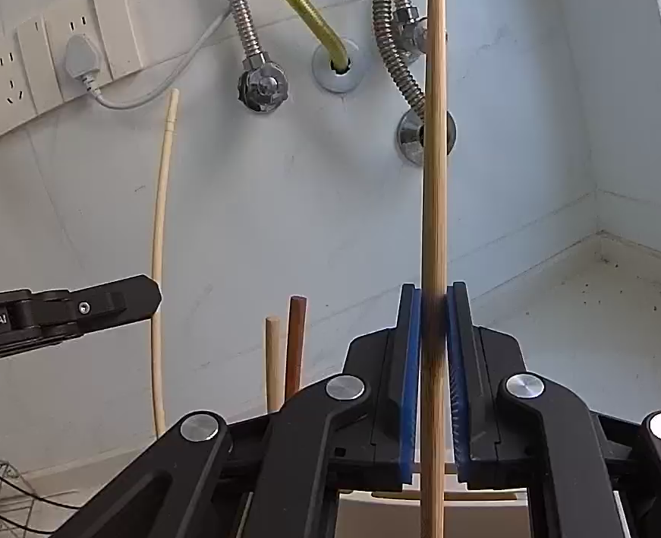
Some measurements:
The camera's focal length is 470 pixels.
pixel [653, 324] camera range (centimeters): 41
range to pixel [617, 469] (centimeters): 6
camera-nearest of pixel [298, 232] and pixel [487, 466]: pixel [487, 466]
